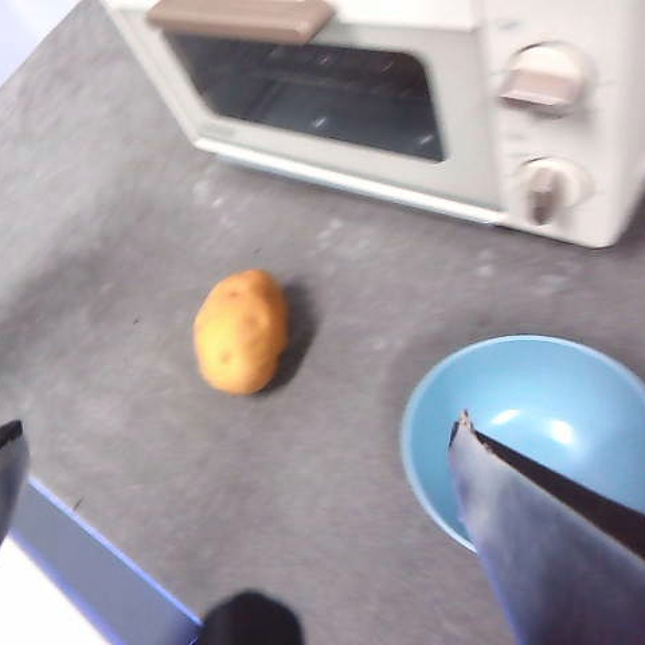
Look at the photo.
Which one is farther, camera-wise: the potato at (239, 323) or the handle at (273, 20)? The potato
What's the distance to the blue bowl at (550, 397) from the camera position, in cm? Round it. 34 centimeters
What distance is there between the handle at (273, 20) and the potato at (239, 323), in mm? 183 millimeters
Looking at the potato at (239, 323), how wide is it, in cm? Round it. 7 centimeters
